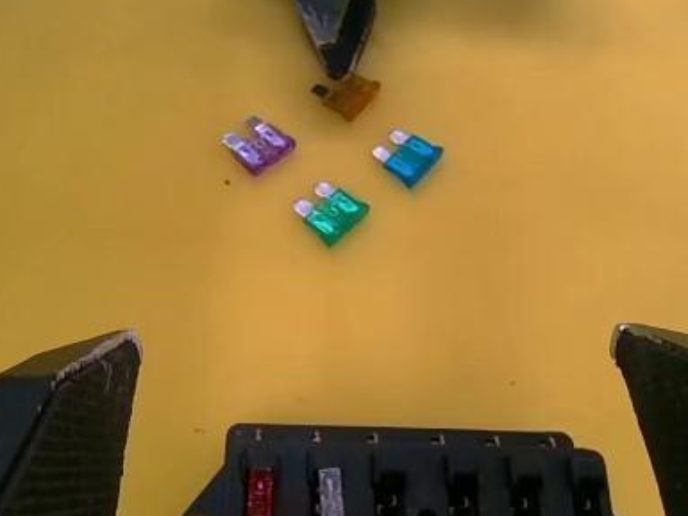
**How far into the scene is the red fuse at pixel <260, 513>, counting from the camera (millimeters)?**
about 143 millimeters

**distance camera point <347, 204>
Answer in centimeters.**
about 21.6 centimeters

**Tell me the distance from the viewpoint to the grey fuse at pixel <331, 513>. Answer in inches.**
about 5.7 inches

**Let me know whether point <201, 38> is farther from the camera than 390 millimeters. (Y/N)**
N

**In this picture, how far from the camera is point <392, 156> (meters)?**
about 0.228 meters

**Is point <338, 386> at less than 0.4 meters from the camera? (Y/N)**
Y

